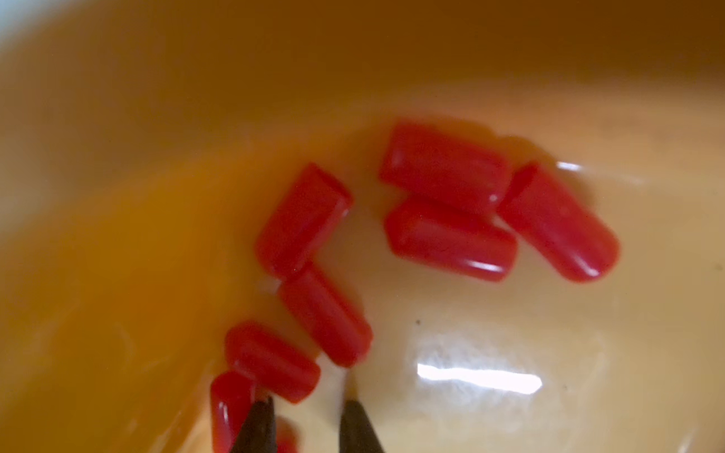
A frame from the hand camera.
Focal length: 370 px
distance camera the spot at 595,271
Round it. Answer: Looks like 9cm.
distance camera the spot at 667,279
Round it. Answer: Looks like 9cm.
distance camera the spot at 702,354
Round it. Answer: Looks like 9cm.
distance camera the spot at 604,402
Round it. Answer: Looks like 10cm.
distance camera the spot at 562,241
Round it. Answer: Looks like 8cm.
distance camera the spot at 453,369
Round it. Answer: Looks like 10cm.
